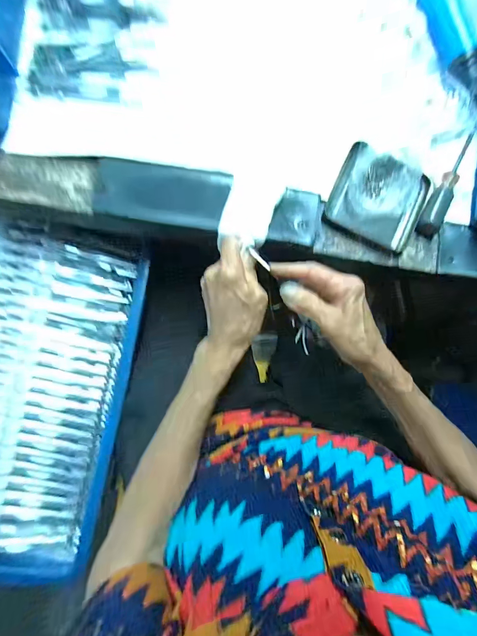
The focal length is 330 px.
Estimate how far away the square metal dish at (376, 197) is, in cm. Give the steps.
Edge pixels: (336, 178), (418, 219)
Physical span across the view ~ 9.7 cm
Apparent span = sqrt((418 - 336)**2 + (219 - 178)**2) = 92 px
Distance = focal length * physical span / apparent span = 330 * 9.7 / 92 = 34.8 cm
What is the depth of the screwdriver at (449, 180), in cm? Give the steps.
Edge pixels: (471, 132), (423, 237)
Physical span across the view ~ 12.5 cm
Apparent span = sqrt((471 - 423)**2 + (237 - 132)**2) = 115 px
Distance = focal length * physical span / apparent span = 330 * 12.5 / 115 = 35.9 cm
